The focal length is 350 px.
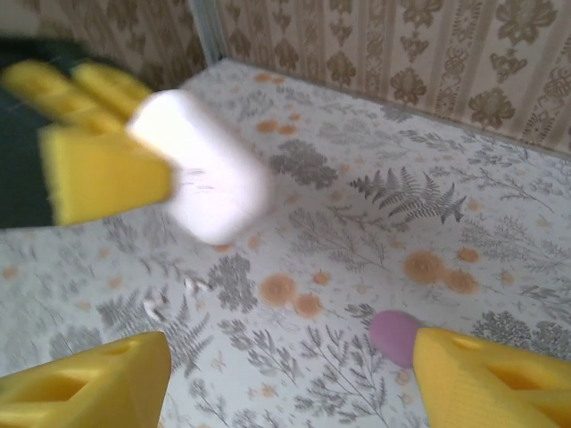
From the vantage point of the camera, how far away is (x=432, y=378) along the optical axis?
0.08m

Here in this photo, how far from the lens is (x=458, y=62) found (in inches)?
21.10

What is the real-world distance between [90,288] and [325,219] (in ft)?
1.05

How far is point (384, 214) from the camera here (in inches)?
18.29

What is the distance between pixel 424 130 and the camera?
567 mm

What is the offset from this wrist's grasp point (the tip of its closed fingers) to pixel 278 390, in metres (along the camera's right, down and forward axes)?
(-0.010, 0.138, 0.246)

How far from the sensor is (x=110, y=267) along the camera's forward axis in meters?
0.46

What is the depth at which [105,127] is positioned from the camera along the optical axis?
0.387 ft

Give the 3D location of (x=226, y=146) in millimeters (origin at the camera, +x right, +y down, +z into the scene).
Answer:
(-22, -24, 123)

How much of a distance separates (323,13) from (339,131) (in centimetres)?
23.2

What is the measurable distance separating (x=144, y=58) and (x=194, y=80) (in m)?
0.12

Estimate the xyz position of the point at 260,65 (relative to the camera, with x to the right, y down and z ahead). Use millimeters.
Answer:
(-63, -345, 809)

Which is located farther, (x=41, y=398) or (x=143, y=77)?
(x=143, y=77)

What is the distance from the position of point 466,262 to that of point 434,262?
35mm

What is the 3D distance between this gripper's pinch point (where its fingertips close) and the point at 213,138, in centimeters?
7.3

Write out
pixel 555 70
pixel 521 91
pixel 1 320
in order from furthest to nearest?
1. pixel 521 91
2. pixel 555 70
3. pixel 1 320

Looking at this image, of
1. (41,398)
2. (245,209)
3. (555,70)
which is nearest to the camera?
(41,398)

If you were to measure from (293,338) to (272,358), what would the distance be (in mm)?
30

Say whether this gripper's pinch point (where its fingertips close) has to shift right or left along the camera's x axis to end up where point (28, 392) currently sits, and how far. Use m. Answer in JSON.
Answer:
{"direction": "left", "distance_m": 0.050}

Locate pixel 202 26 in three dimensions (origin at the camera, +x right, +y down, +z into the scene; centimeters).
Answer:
(-20.2, -44.4, 81.9)

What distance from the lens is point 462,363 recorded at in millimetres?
71

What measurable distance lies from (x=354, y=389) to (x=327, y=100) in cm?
50.4

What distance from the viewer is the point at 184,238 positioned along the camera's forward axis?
1.580ft

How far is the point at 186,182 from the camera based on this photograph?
0.12 meters

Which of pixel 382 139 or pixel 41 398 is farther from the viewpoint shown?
pixel 382 139

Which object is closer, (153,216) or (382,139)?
(153,216)

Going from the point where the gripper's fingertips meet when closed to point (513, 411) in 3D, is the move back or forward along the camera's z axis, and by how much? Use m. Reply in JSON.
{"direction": "back", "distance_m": 0.038}
